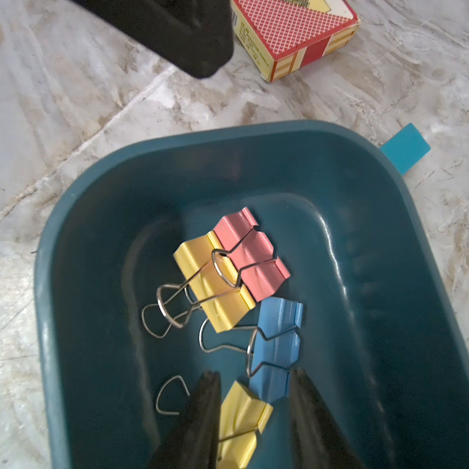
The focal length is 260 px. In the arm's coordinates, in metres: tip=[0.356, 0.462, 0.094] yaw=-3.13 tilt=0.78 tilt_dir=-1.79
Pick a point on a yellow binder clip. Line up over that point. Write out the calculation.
Yellow binder clip: at (242, 414)
Going straight down, the gripper lands at: (232, 356)
Offset right in the image ≈ 0.005 m
Offset up in the image ≈ -0.025 m
Image right, in the arm's axes = (cos(yaw), sin(yaw)) = (cos(-3.13), sin(-3.13)) = (-1.000, -0.012)
Image up, in the arm's axes = (-sin(yaw), cos(yaw)) = (0.012, -1.000)
Move = offset right * image right + offset up * image up = 0.005 * (-1.000, -0.012) + (-0.025) * (0.012, -1.000) = (-0.005, 0.025) m
Goal = tip + move = (0.356, 0.462) + (-0.005, 0.025) = (0.351, 0.487) m
Distance to move = sqrt((-0.005)^2 + 0.025^2) = 0.025 m
Already lined up (within 0.02 m)? 0.025 >= 0.02, so no
